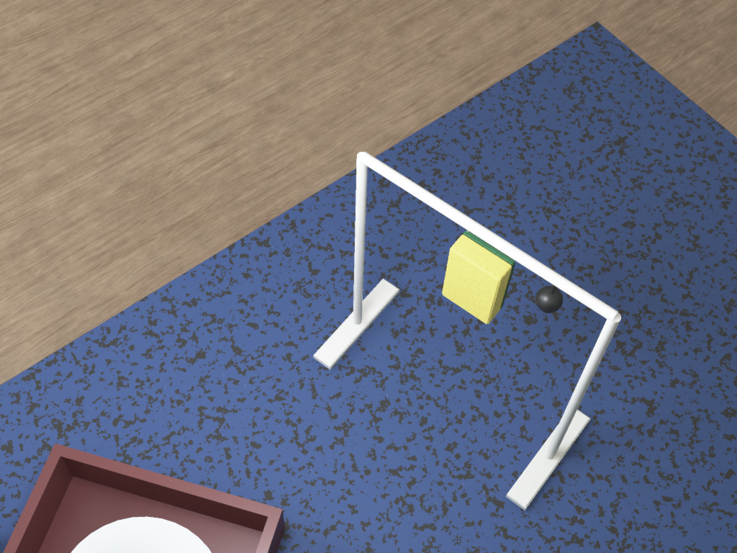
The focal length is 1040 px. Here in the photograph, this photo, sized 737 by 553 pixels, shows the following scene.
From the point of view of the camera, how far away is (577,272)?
153.6cm

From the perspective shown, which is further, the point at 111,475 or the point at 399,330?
the point at 399,330

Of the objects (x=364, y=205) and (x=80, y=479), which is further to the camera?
(x=80, y=479)

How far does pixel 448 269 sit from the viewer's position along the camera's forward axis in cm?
113.5

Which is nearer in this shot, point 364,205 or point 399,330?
point 364,205

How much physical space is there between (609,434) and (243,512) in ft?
1.650

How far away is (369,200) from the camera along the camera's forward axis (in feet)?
5.230

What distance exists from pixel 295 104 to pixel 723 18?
1.160m

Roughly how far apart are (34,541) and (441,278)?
0.660 m

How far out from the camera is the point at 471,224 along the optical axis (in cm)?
109.5

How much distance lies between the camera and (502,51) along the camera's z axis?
2650mm

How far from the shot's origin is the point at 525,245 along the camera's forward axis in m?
1.558

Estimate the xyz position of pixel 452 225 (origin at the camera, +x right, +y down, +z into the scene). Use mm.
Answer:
(127, -78, 1574)

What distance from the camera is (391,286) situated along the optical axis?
4.926ft

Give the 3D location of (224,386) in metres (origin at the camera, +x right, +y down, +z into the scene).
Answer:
(-0.199, 0.151, 1.427)

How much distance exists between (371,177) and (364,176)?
45.1 centimetres

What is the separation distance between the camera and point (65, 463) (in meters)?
1.311
